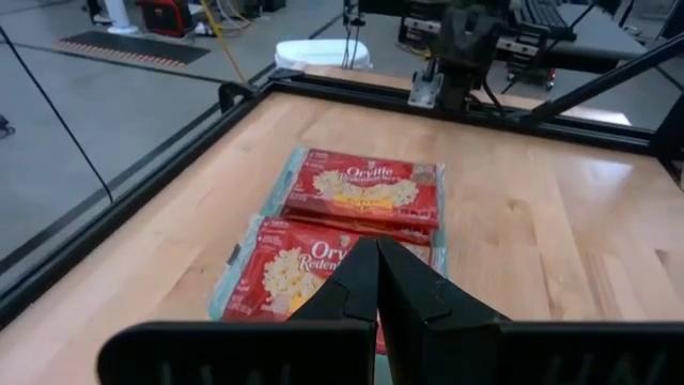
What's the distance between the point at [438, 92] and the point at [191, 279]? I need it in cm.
That's roughly 55 centimetres.
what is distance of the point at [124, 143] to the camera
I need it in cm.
About 209 centimetres.
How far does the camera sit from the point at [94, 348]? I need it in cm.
About 30 centimetres from the camera.
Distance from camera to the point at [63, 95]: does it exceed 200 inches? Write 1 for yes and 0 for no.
0
